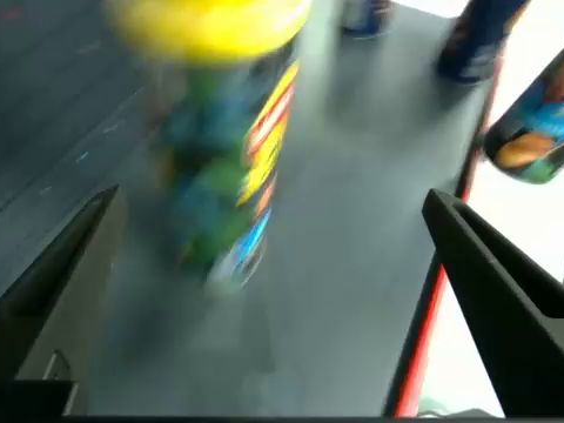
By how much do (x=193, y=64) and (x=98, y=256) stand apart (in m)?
0.077

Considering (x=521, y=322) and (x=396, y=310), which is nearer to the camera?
(x=521, y=322)

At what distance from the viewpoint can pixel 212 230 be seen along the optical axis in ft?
0.744

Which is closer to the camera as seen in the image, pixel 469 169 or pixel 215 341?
pixel 215 341

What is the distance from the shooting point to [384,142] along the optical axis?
392mm

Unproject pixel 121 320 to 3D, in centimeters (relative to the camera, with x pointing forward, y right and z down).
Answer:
(27.1, -11.7, 7.9)

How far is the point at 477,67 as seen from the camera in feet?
1.452

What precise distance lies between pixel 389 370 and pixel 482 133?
0.876ft

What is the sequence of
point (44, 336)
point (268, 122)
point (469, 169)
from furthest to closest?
1. point (469, 169)
2. point (268, 122)
3. point (44, 336)

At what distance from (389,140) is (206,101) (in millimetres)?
280

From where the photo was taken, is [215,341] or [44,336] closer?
[44,336]

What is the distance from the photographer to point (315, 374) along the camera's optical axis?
26.1 cm

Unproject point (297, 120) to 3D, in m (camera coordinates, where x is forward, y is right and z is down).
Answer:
(0.406, 0.016, -0.095)

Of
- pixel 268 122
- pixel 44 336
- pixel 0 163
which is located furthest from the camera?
pixel 0 163

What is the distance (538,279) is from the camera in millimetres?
95

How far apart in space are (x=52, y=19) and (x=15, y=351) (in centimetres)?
24.8

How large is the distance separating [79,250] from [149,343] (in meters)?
0.193

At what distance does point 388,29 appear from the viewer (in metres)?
0.519

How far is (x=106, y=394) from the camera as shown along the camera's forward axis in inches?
9.53

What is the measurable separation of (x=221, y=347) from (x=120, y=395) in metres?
0.072

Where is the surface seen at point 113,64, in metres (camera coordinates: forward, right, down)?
(0.301, -0.136, -0.119)

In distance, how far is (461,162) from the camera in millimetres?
382

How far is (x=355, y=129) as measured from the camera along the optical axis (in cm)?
40.1
